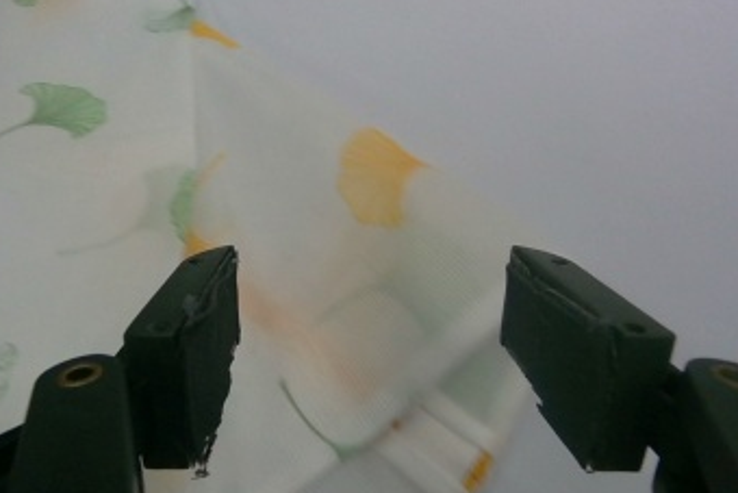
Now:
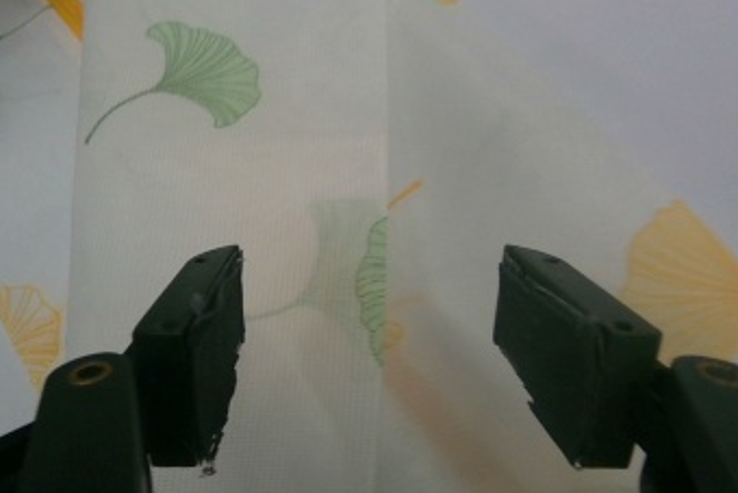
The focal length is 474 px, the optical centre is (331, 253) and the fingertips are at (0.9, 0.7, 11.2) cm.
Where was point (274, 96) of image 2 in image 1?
[116, 116]
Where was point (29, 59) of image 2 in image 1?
out of view
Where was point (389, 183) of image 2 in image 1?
[198, 153]
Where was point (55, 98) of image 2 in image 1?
out of view
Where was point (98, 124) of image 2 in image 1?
out of view
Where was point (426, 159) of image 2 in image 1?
[223, 135]
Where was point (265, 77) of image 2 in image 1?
[110, 107]
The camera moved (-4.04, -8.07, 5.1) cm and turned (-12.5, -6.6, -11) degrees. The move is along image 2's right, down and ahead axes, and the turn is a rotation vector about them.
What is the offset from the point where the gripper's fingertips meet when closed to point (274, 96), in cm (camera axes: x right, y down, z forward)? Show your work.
In image 1: (116, 116)
Lens distortion: small
Corrected for the turn = (116, 116) rotated by (12.5, 6.6, 11) degrees = (202, -33)
Disparity in y = -33 − 96 = -129 px
Pixels from centre = -33 − 253 = -286 px
Depth = (focal length × move down − pixels from centre × move ahead) ÷ disparity = (474 × (-8.07) − (-286) × 5.1) ÷ (-129) = (-3825.18 − (-1458.6)) ÷ (-129) = -2366.58 ÷ (-129) = 18.3 cm
Right of the camera = (x − centre x) × depth ÷ focal length = (274 − 331) × 18.3 ÷ 474 = -2.2 cm
Down from the camera = (y − centre y) × depth ÷ focal length = (96 − 253) × 18.3 ÷ 474 = -6.1 cm
Offset = (right, down, depth) − fingertips = (-2.2, -6.1, 18.3) − (0.9, 0.7, 11.2) = (-3.1, -6.8, 7.1) cm
Would the fingertips close on that exact spot? no
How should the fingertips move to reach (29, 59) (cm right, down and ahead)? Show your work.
In image 1: out of view, so can't triangulate
Estimated depth ≈ 22.8 cm
Right of the camera ≈ -14.7 cm
Down from the camera ≈ -9.4 cm
Offset = (right, down, depth) − fingertips = (-14.7, -9.4, 22.8) − (0.9, 0.7, 11.2) = (-15.6, -10.1, 11.6) cm
Would the fingertips close on that exact spot? no
